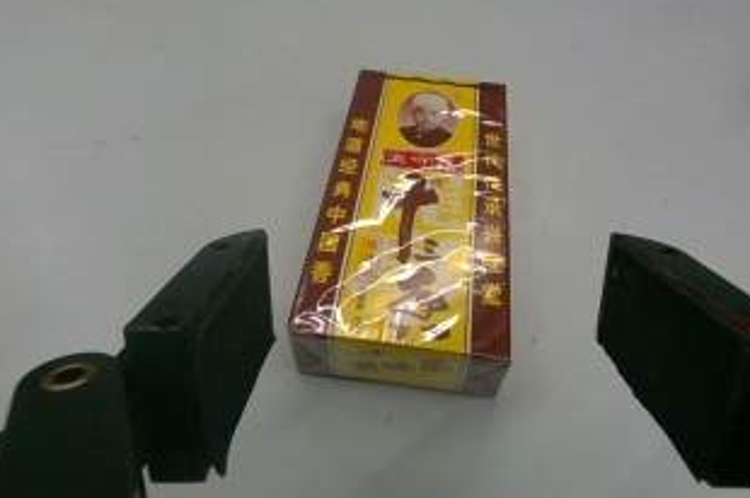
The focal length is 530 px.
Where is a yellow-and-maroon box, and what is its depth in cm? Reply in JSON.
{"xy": [400, 313], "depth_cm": 14.0}
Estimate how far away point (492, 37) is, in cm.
27.1
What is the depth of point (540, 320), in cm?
16.7
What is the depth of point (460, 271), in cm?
14.9
